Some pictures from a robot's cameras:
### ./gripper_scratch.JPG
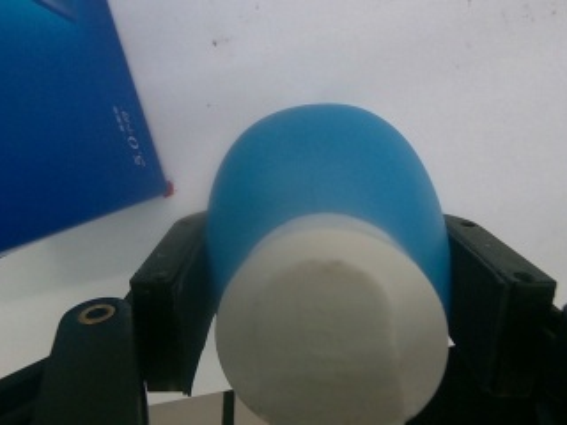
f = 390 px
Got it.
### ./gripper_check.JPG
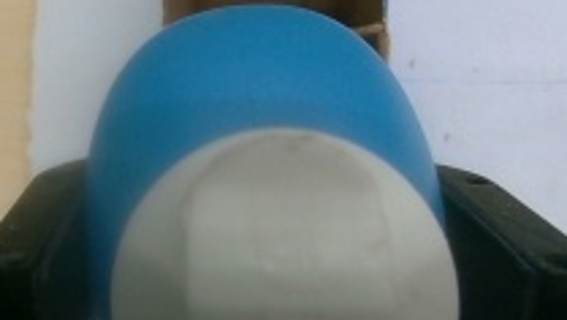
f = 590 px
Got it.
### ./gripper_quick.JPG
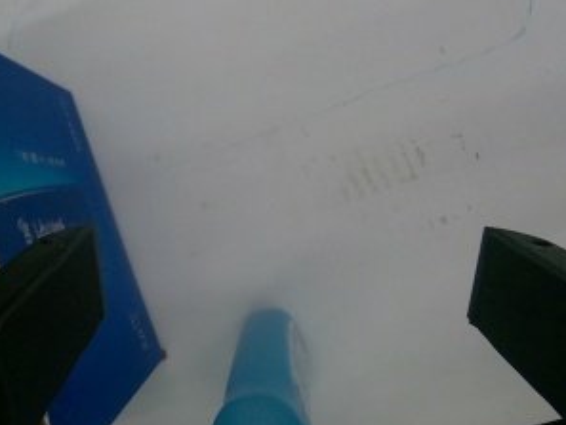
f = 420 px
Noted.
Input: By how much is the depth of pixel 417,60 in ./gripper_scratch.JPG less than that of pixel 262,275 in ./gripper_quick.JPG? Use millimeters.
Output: 109
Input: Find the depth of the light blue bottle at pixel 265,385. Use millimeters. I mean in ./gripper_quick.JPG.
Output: 208
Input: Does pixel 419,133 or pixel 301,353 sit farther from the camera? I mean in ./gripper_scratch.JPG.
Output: pixel 419,133
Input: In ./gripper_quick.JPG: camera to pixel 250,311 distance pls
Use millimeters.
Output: 340
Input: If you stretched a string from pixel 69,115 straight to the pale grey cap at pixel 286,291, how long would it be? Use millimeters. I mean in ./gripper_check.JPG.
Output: 407
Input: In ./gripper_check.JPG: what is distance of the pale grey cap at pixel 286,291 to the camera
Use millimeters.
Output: 66
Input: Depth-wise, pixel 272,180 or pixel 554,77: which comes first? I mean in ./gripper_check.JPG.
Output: pixel 272,180
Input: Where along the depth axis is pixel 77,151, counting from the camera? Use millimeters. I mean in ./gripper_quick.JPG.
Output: 303
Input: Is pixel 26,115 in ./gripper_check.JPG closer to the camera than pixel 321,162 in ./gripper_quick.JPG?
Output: no
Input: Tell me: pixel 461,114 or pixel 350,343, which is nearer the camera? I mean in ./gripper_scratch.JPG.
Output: pixel 350,343
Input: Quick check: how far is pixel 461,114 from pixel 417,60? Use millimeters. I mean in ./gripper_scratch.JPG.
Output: 42
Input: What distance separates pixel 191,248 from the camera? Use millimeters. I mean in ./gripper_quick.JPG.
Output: 337
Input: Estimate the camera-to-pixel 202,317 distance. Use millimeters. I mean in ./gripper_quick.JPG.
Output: 340
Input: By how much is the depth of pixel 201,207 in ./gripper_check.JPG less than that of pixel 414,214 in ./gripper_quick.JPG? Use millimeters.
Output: 271
